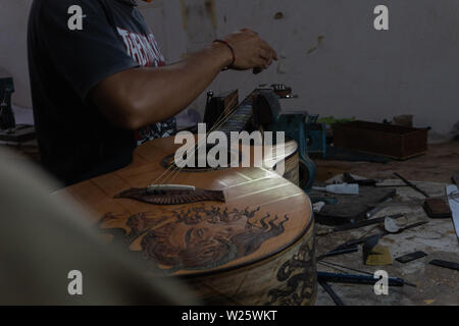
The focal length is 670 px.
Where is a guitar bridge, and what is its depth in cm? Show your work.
Pixel: (171, 195)
Opposite edges: (115, 196), (223, 196)
Span in pixels = 223 - 115 = 108 px
Physical span: about 18.5 cm
Distance = focal length * physical span / span in pixels = 670 * 18.5 / 108 = 114.8 cm
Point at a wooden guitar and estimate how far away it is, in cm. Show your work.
Pixel: (214, 229)
Opposite edges: (65, 188), (314, 260)
Span in pixels = sqrt((314 - 65)^2 + (260 - 188)^2) = 259 px
Physical span: about 39.1 cm
Distance = focal length * physical span / span in pixels = 670 * 39.1 / 259 = 101.1 cm
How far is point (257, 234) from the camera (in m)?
0.989
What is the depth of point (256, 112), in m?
1.576
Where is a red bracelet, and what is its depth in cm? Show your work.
Pixel: (231, 49)
Opposite edges: (222, 40), (233, 64)
Span in pixels = sqrt((233 - 222)^2 + (64 - 40)^2) = 26 px
Physical span: about 4.9 cm
Distance = focal length * physical span / span in pixels = 670 * 4.9 / 26 = 126.3 cm
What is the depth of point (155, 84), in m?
1.119
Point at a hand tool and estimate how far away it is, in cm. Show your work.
Pixel: (358, 279)
Opposite edges: (317, 276), (415, 285)
Span in pixels = sqrt((415 - 317)^2 + (285 - 276)^2) = 98 px
Physical span: about 17.8 cm
Distance = focal length * physical span / span in pixels = 670 * 17.8 / 98 = 121.7 cm
